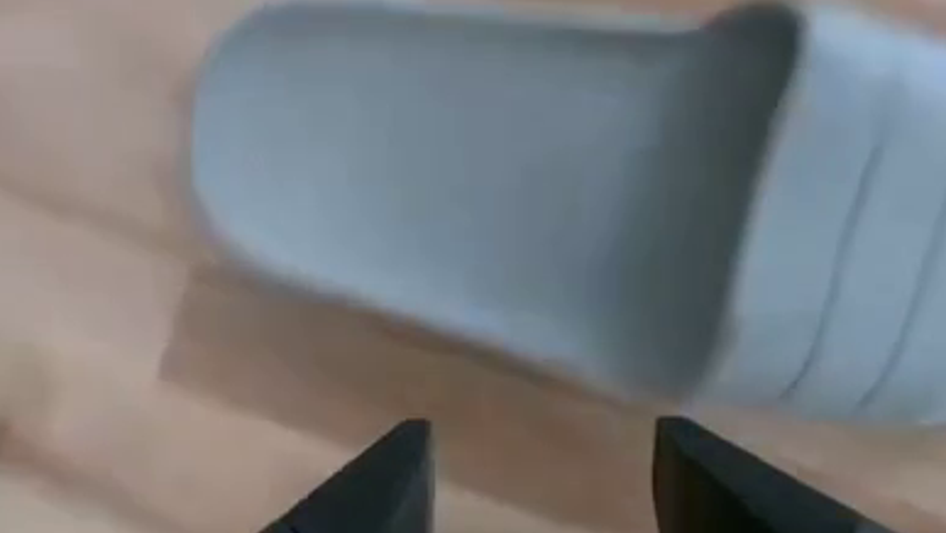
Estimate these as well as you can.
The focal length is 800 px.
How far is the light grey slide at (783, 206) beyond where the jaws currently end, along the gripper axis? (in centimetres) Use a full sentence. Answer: The fingertips would come level with the light grey slide at (783, 206) after a forward move of 7 cm.
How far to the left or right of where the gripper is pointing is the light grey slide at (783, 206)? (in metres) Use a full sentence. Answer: The horizontal offset in the image from the tool tip to the light grey slide at (783, 206) is 0.05 m right.
